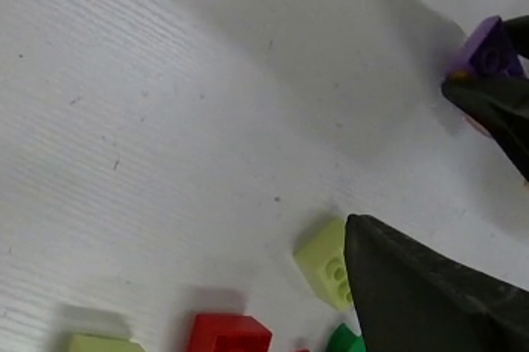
### Counting pixel rows from the top of the image, which of the purple lego located at (488,56) or the red lego located at (230,345) has the higher row index?
the red lego

### To push the purple lego located at (488,56) toward the red lego located at (230,345), should I put my hand on the left or right side of the purple lego located at (488,56), as seen from the camera?
right

### Which is nearer to bumping into the bottom border of the picture: the purple lego located at (488,56) or the red lego located at (230,345)?
the red lego

### From the camera's view, which side of the purple lego located at (488,56), right or left, is farther from the gripper?
right

